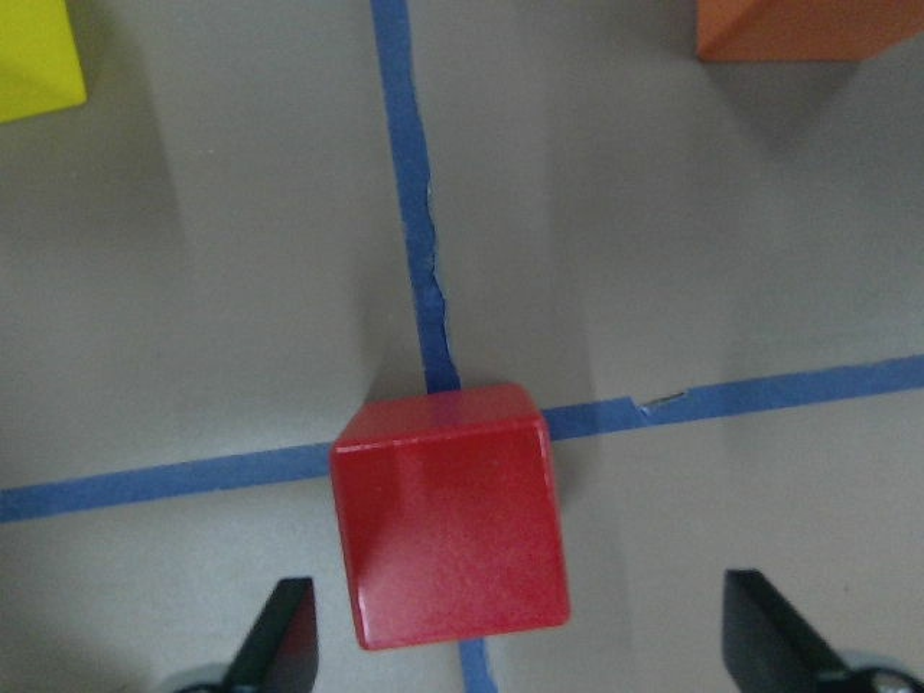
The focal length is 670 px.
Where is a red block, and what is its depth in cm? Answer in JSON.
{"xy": [448, 508], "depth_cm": 15.1}
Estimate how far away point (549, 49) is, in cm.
18.7
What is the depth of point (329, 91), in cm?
18.7
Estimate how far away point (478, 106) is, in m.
0.188
